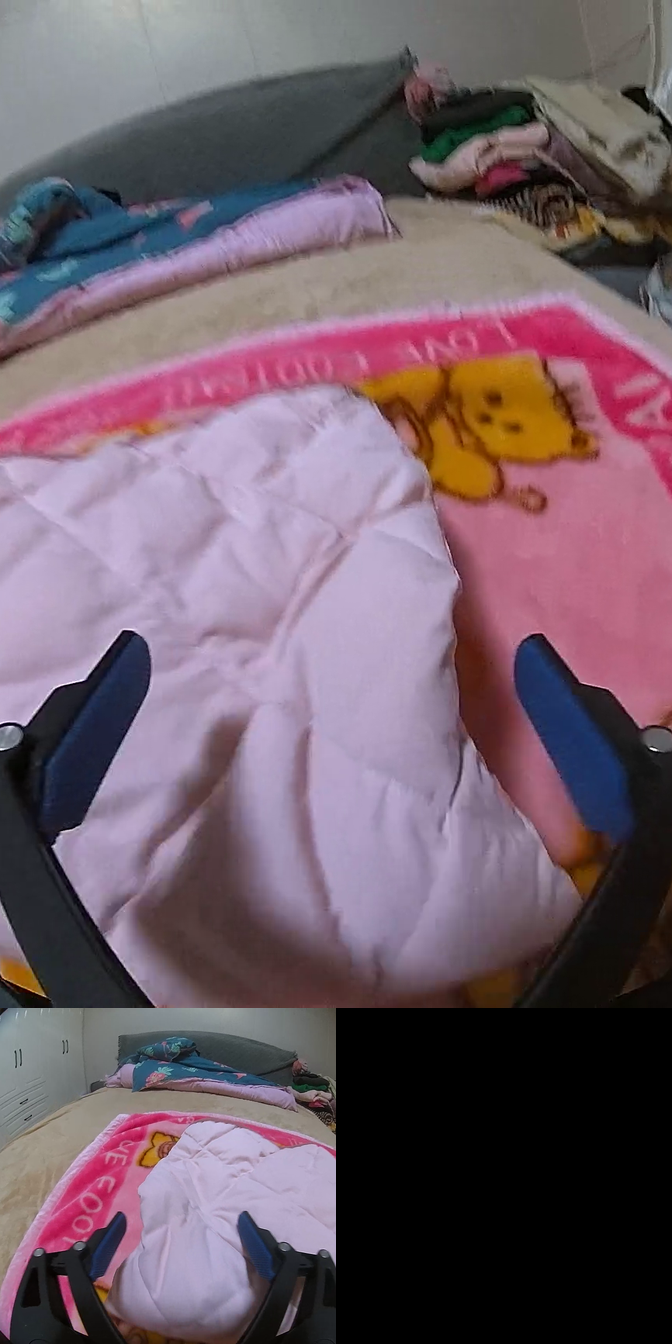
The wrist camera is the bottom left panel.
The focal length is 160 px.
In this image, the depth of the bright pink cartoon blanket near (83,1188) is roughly 268 millimeters.
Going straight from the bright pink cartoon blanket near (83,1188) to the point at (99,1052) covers 2470 millimeters.
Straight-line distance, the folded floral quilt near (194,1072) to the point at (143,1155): 914 millimeters.
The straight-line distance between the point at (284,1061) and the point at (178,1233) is 2117 millimeters.
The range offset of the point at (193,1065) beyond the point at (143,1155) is 660 millimeters.
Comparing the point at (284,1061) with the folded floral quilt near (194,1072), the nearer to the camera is the folded floral quilt near (194,1072).
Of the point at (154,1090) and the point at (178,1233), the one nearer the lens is the point at (178,1233).
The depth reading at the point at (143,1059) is 1088 millimeters.
